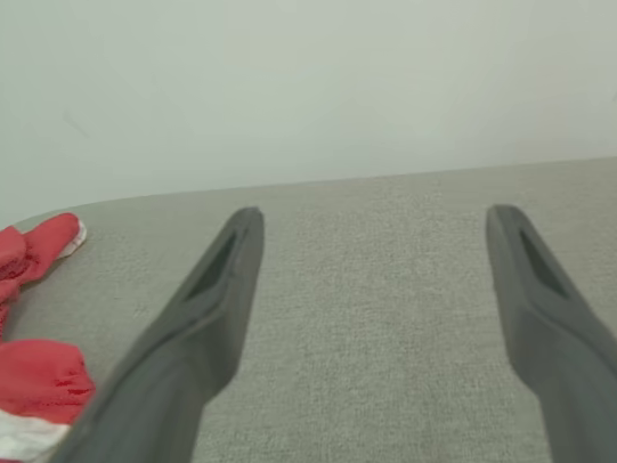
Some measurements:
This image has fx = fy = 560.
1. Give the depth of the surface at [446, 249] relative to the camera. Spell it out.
Thirty-three centimetres
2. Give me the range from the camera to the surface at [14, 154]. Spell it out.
Sixty-five centimetres
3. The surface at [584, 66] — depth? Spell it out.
Fifty-four centimetres
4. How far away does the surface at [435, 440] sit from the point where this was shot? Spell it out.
Twenty-two centimetres
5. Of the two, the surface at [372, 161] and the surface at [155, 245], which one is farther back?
The surface at [372, 161]
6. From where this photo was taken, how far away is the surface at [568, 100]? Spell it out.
Fifty-six centimetres
